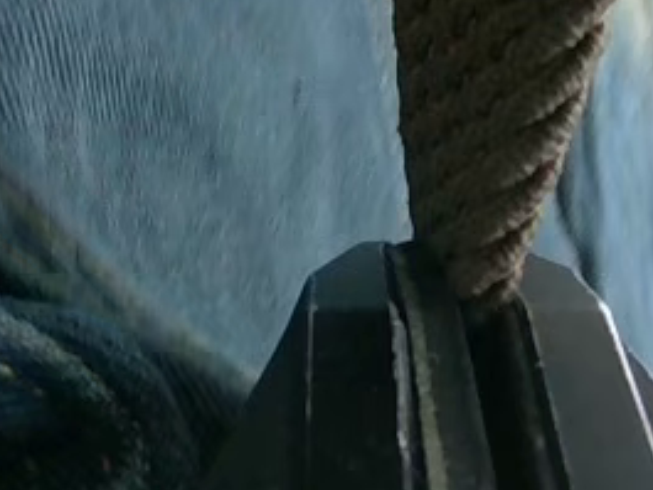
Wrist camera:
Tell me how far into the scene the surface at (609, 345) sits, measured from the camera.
7.0 centimeters.
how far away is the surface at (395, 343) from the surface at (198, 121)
7.0 centimeters.
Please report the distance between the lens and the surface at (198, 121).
13.2 centimeters.
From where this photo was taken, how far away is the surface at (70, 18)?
11.2 centimeters.
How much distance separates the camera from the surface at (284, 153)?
15.2 centimeters.
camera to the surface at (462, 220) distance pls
7.4 centimeters.
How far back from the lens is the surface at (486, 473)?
6.3 centimeters.
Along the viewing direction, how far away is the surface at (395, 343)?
7.1 centimeters.
